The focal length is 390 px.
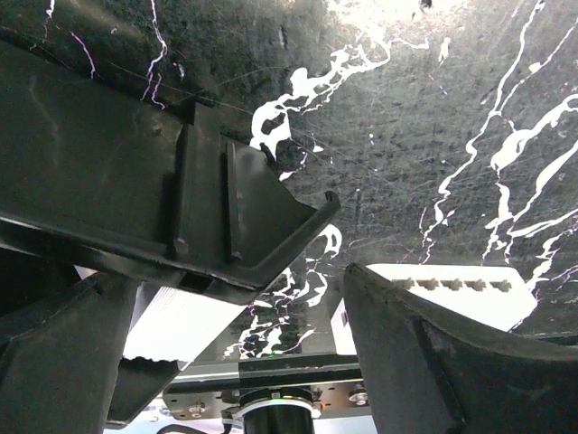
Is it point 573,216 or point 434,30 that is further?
point 573,216

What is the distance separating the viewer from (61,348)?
0.272ft

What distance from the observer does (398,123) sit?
0.530 feet

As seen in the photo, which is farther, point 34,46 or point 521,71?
point 521,71

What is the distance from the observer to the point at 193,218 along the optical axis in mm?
101

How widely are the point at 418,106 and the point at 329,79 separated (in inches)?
1.52

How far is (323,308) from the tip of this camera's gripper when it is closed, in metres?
0.126

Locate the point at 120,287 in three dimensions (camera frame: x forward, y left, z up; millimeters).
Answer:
(123, 56, -23)

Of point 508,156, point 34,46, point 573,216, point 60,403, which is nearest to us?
point 60,403

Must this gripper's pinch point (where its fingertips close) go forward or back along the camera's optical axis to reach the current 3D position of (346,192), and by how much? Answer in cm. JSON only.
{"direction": "forward", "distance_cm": 3.7}

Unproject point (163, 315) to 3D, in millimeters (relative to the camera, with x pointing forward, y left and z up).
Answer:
(142, 47, -37)

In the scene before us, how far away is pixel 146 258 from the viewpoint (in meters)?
0.085

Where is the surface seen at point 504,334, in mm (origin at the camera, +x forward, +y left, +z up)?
(84, -44, -24)

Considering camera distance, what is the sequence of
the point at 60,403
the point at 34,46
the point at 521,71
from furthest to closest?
1. the point at 521,71
2. the point at 34,46
3. the point at 60,403

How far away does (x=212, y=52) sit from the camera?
130mm

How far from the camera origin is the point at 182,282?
93mm

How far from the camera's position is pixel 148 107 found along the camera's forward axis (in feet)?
0.436

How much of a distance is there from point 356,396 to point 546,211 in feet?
0.818

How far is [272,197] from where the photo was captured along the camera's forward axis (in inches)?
5.22

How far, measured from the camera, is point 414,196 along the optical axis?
193 mm

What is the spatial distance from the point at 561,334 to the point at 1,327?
0.376m

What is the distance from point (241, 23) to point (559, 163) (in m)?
0.156

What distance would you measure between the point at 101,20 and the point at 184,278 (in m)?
0.088

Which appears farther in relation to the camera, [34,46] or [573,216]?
[573,216]

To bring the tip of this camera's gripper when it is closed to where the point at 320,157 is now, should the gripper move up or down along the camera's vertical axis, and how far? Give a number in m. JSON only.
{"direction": "up", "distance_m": 0.044}

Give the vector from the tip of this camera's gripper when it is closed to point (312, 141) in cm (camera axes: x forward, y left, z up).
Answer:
(1.4, -2.8, 5.0)

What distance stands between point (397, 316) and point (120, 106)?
0.346ft
